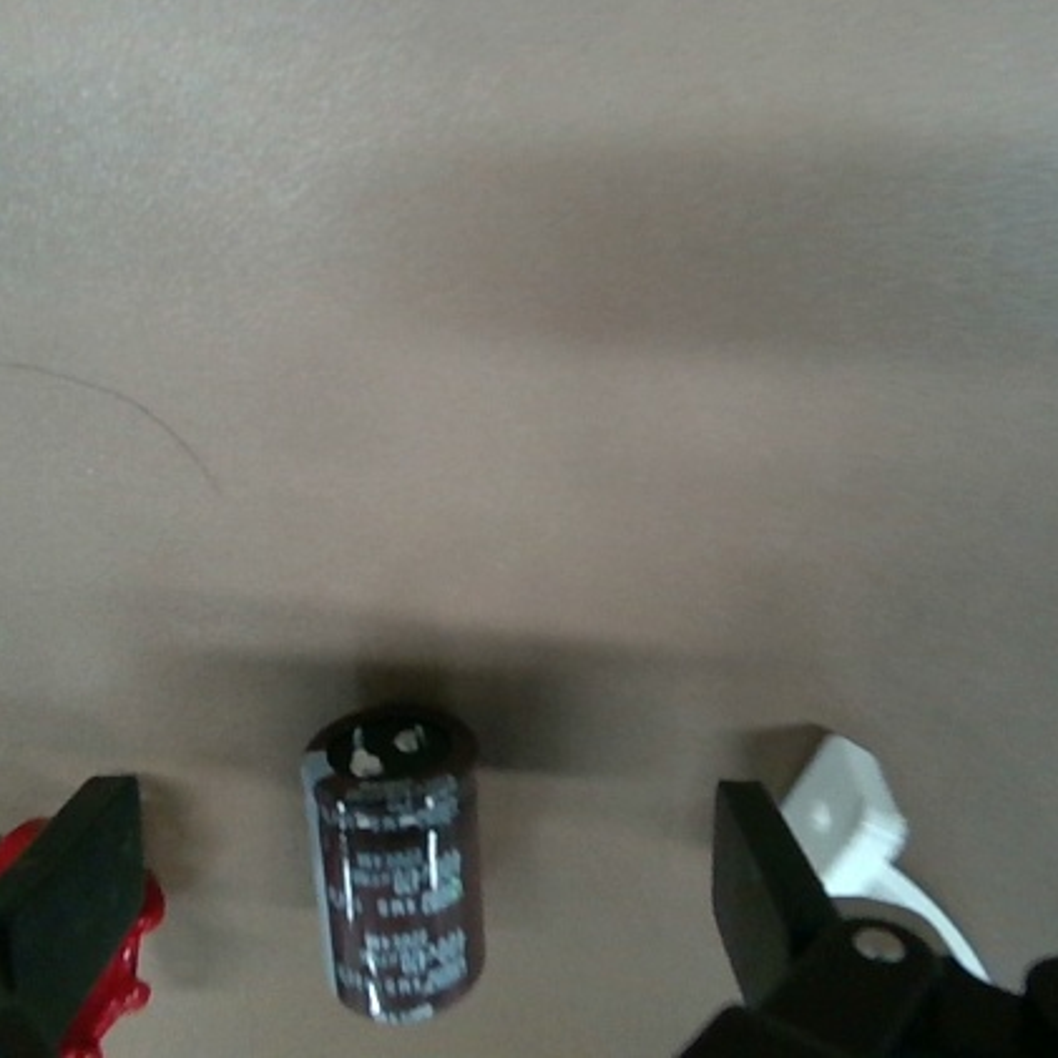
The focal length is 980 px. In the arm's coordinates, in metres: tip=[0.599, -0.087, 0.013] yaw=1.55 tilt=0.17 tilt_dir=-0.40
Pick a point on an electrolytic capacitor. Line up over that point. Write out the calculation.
Electrolytic capacitor: at (388, 775)
Going straight down, the gripper lands at: (426, 833)
Error right in the image ≈ -0.005 m
Error up in the image ≈ 0.013 m
Image right, in the arm's axes = (cos(yaw), sin(yaw)) = (cos(1.55), sin(1.55)) = (0.021, 1.000)
Image up, in the arm's axes = (-sin(yaw), cos(yaw)) = (-1.000, 0.021)
Move = error right × image right + error up × image up = -0.005 × (0.021, 1.000) + 0.013 × (-1.000, 0.021) = (-0.013, -0.005) m
Goal = tip + move = (0.599, -0.087) + (-0.013, -0.005) = (0.586, -0.092) m
Length of the move = √((-0.013)² + (-0.005)²) = 0.014 m
Lined up to begin with (within 0.02 m)? 0.014 < 0.02, so yes
